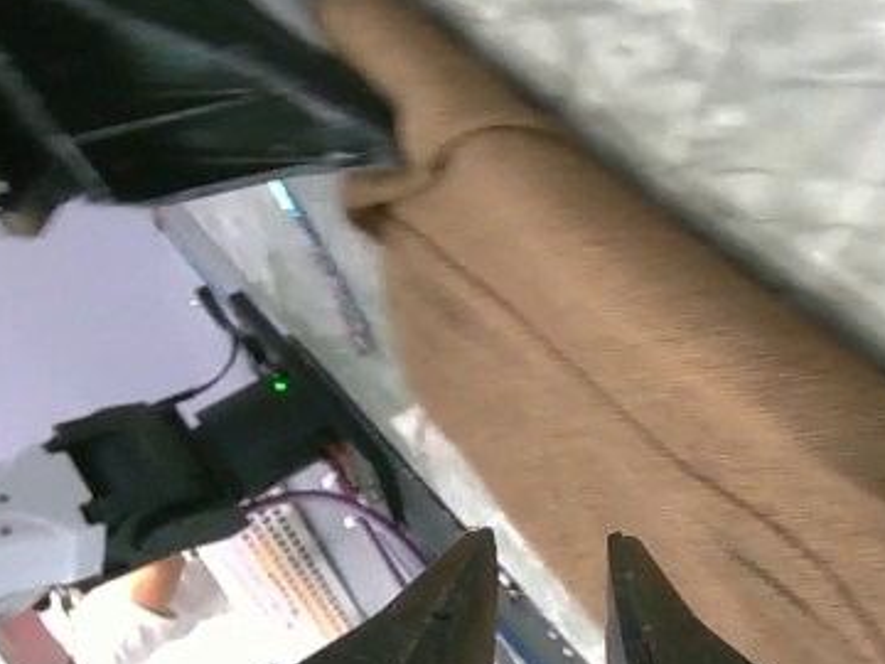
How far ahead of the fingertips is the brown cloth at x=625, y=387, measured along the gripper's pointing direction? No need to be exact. 0.06 m
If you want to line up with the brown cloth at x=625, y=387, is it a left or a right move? right
